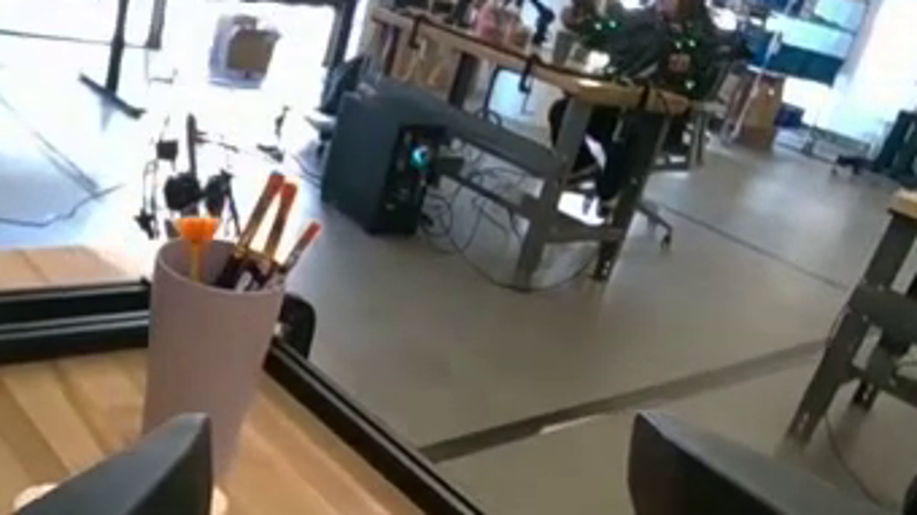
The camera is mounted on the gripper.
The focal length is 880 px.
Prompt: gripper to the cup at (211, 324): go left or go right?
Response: left

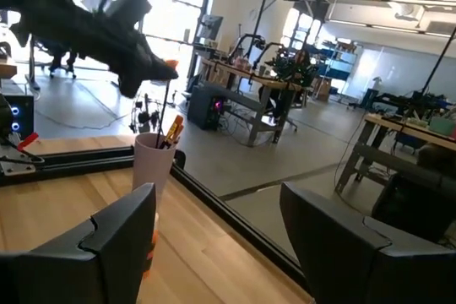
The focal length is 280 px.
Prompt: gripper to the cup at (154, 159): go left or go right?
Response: left

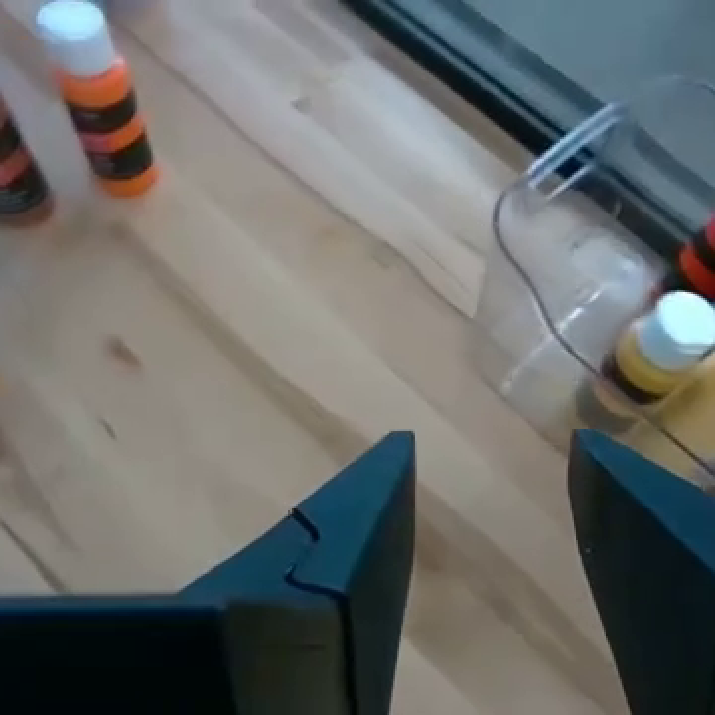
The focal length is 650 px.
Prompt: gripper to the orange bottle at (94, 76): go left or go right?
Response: left

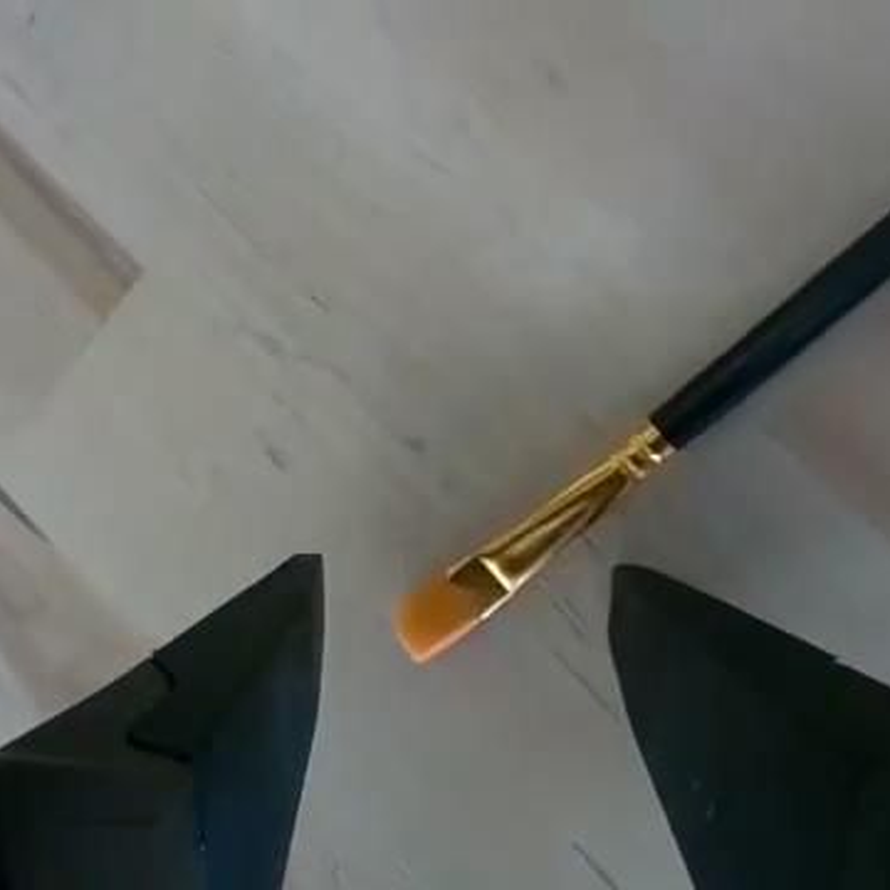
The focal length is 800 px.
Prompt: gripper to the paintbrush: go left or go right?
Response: right

